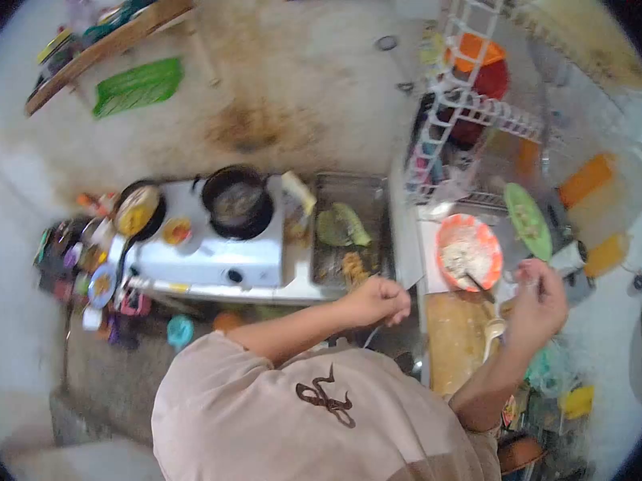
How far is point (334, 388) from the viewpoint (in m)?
0.204

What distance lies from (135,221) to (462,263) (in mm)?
1046

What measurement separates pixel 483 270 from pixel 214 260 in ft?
2.466

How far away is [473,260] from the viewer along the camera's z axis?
529 mm

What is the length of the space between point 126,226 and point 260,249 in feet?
1.796

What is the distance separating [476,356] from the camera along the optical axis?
1.389 feet

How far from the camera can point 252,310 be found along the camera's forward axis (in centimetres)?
114.8

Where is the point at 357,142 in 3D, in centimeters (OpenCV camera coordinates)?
(11.5, -30.6, 71.9)

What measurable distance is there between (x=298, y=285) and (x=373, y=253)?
0.839 feet

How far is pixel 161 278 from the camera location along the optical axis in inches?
28.27

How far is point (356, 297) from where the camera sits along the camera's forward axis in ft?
1.067

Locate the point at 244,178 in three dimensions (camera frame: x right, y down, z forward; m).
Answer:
(-0.239, -0.195, 0.729)

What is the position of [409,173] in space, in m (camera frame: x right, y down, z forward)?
(0.215, -0.162, 0.555)

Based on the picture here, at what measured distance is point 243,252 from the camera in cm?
71.3

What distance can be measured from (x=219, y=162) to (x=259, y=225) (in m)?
0.313

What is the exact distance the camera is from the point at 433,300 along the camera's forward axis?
48.4 centimetres

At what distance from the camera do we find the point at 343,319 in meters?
0.320

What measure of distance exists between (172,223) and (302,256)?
446 millimetres
